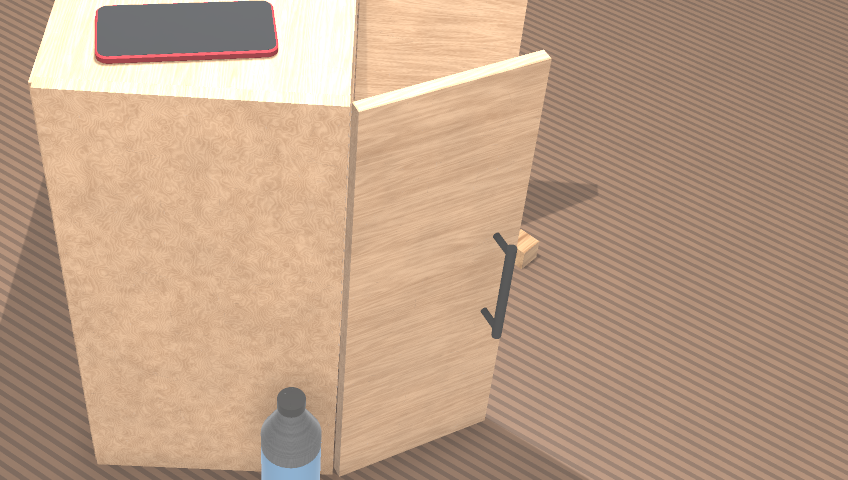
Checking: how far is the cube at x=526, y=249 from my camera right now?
About 1.77 m from the camera.

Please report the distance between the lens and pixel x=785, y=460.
1.60 m or so.

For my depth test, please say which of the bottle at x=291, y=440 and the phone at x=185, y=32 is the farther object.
The bottle is deeper.

